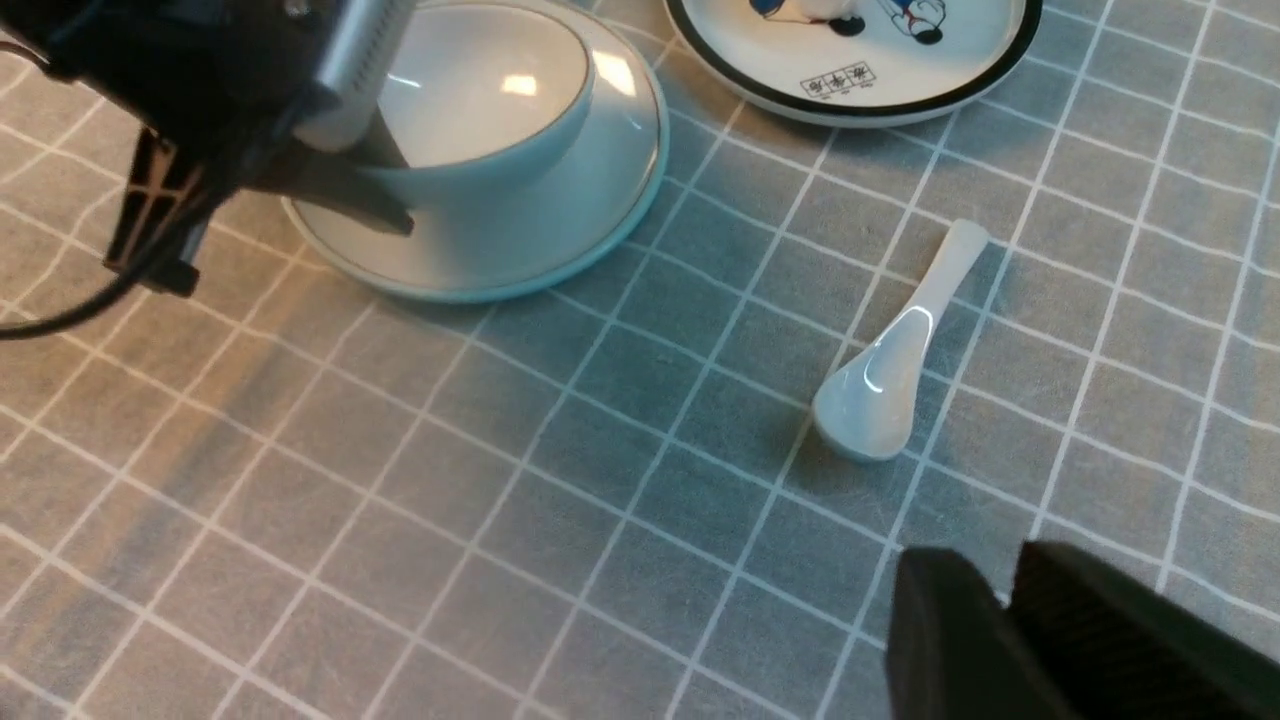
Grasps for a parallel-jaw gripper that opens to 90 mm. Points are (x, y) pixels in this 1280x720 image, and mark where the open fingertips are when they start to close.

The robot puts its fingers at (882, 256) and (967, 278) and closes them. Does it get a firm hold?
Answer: No

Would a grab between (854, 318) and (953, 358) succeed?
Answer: Yes

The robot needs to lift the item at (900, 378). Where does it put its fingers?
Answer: [[857, 321], [950, 365]]

